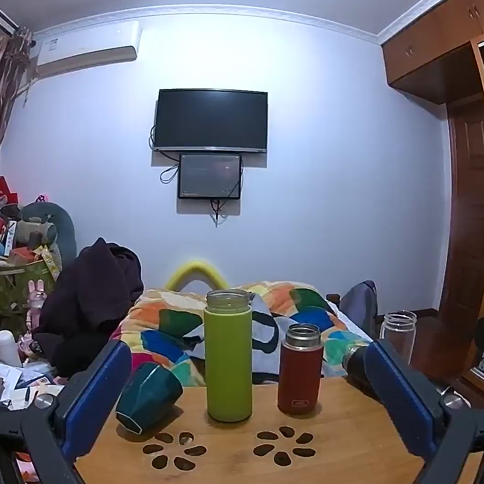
Is the width of the tall green bottle under 0.1 meters?
Options: No | Yes
Yes
The tall green bottle is fixed in place; which horizontal direction should the cup be shifted to reach it?
Options: right | left
right
For reaching the tall green bottle, does the cup go up or down in the picture?
Options: up | down
up
